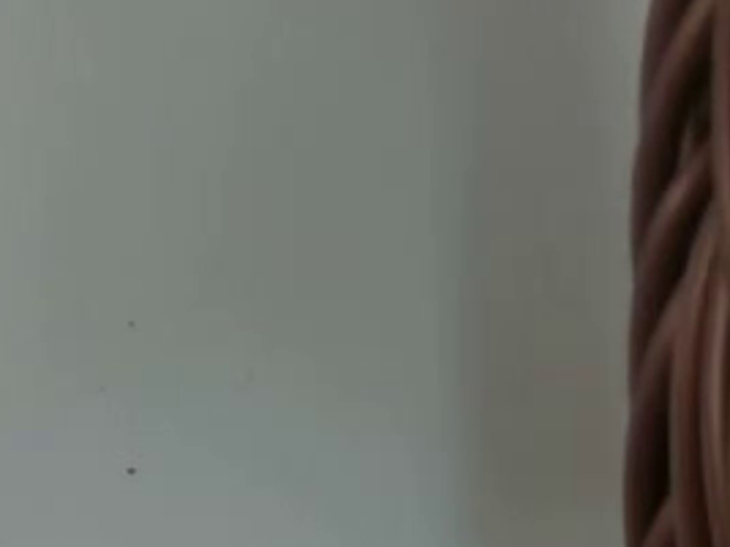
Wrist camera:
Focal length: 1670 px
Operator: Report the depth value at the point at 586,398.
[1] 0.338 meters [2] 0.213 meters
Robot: [1]
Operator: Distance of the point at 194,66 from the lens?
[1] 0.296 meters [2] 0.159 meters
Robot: [1]
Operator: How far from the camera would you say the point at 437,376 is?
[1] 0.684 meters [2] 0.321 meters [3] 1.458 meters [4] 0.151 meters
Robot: [2]
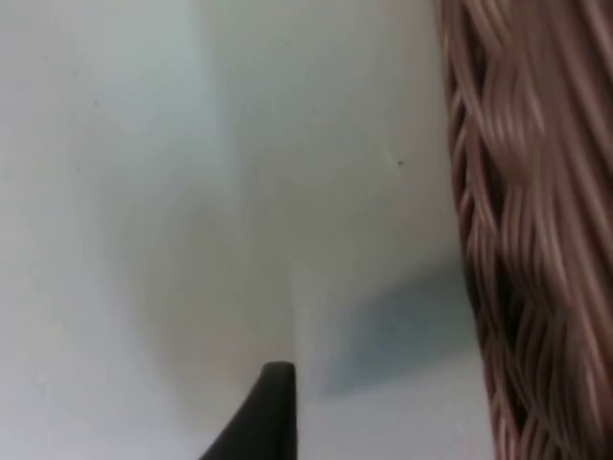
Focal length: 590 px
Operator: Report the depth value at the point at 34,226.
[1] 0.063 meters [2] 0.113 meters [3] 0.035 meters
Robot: [2]
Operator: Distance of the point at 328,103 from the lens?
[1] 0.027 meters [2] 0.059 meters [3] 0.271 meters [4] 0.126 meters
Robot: [4]
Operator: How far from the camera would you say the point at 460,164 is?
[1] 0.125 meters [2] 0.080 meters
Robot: [1]
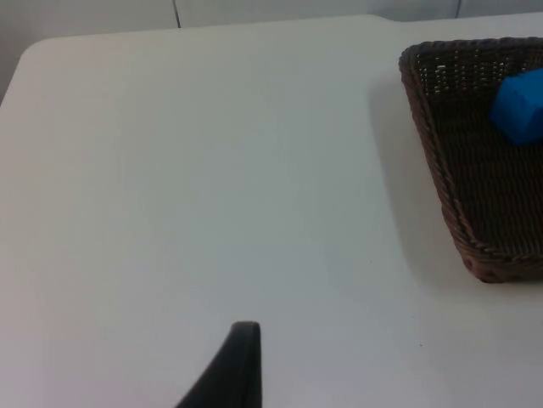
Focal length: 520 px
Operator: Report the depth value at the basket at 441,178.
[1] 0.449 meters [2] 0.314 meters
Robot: [1]
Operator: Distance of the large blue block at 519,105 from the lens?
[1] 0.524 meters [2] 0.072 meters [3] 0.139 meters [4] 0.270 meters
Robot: [1]
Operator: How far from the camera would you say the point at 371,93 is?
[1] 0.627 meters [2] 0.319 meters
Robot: [1]
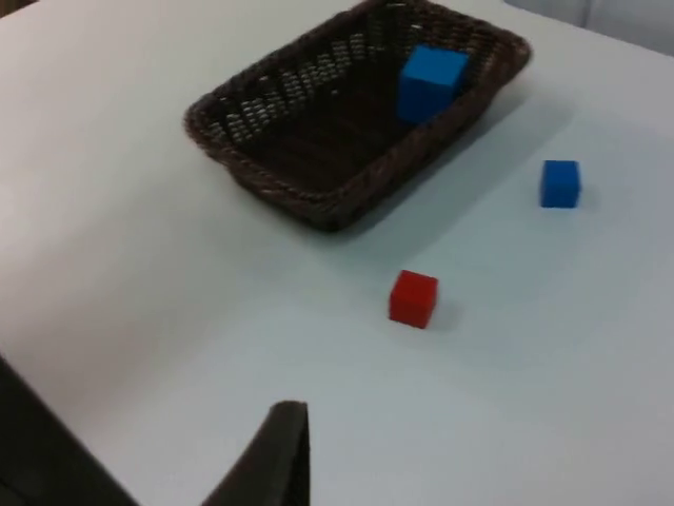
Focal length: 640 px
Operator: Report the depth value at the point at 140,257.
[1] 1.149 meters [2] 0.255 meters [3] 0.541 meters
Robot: [3]
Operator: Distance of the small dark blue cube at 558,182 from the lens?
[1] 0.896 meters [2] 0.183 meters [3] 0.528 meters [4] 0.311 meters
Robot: [3]
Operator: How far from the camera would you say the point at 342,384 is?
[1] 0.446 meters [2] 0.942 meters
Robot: [1]
